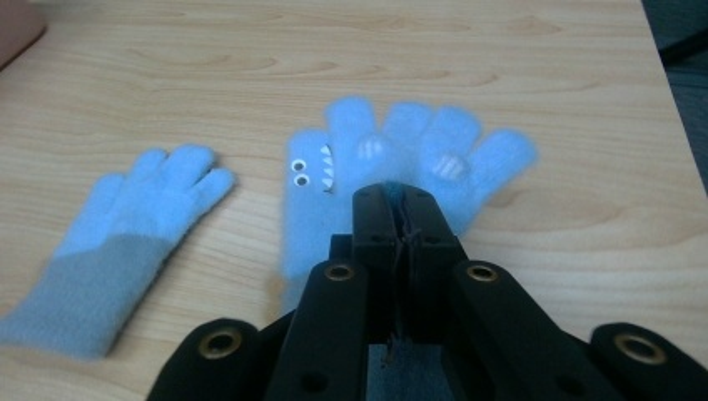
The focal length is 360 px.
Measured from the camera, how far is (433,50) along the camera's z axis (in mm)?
275

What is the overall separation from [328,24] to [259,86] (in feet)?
0.29

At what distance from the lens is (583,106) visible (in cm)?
23.1

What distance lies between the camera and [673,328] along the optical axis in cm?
15.7

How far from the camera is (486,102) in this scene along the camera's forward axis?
9.46 inches

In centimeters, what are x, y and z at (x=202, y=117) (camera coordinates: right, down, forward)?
(-10.7, -5.9, 25.8)

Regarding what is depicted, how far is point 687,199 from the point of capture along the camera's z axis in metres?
0.19

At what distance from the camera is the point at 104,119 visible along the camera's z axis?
0.27 metres

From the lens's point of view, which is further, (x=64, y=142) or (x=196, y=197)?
(x=64, y=142)

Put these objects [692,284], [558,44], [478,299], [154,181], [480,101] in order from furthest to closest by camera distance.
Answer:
[558,44], [480,101], [154,181], [692,284], [478,299]

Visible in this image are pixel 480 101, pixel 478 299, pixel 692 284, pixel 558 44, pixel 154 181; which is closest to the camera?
pixel 478 299

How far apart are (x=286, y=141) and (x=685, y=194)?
22.8 cm

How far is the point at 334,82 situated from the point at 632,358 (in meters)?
0.24

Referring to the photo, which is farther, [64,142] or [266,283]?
[64,142]

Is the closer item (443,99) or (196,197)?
(196,197)

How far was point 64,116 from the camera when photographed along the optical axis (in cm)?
27.3

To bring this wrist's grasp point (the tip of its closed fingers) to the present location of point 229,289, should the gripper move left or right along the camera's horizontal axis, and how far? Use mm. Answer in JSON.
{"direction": "left", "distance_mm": 72}

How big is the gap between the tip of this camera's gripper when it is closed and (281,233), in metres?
0.10

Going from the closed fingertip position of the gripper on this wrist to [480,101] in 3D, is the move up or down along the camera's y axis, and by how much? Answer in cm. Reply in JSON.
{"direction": "up", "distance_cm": 7.3}

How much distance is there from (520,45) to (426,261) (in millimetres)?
255

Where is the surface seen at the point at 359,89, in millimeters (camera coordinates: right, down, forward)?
(5, -79, 259)

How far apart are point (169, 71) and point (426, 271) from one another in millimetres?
296

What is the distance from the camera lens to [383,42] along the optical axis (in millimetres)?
287

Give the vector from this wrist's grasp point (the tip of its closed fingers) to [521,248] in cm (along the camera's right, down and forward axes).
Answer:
(7.6, 1.8, 7.1)

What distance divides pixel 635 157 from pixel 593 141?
0.02 metres

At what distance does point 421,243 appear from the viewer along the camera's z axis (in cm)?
8.0

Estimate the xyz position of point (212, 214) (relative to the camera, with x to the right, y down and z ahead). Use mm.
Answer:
(-82, 9, 212)
